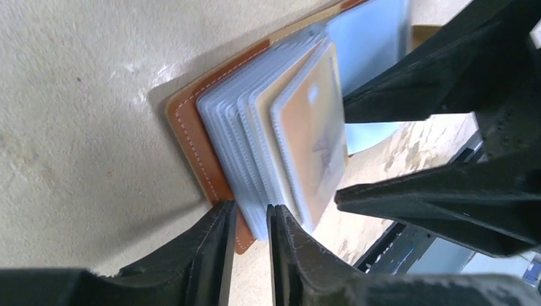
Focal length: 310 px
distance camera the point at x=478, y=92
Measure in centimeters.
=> ~16 centimeters.
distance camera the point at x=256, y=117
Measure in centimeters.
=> ~12 centimeters.
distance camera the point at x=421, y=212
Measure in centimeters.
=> ~14 centimeters.
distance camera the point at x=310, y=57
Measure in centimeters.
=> ~14 centimeters.
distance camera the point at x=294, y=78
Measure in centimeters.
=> ~13 centimeters.
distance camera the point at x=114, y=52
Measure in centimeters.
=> ~10 centimeters.
